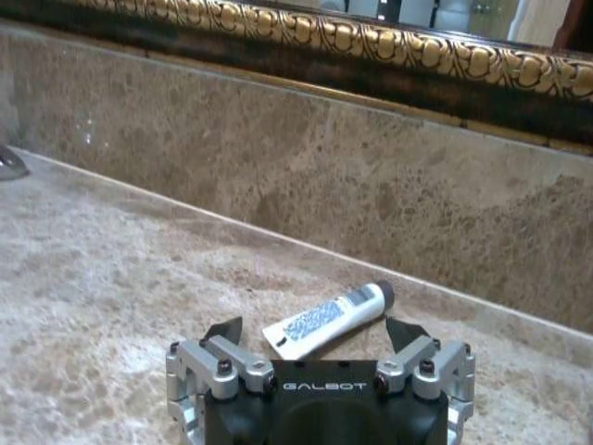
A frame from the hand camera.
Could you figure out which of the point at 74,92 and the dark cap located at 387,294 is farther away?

In this photo, of the point at 74,92 and the dark cap located at 387,294, the more distant one is the point at 74,92.

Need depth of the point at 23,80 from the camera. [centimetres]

The point at 23,80 appears at a camera distance of 39.7 cm.

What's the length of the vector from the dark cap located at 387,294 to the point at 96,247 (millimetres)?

The 3D distance between the dark cap located at 387,294 and the point at 96,247 comes to 262 mm.

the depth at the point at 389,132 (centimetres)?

The point at 389,132 sits 29.7 cm from the camera.

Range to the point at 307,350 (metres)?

The point at 307,350 appears at a camera distance of 0.205 m.

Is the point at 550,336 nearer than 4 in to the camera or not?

no

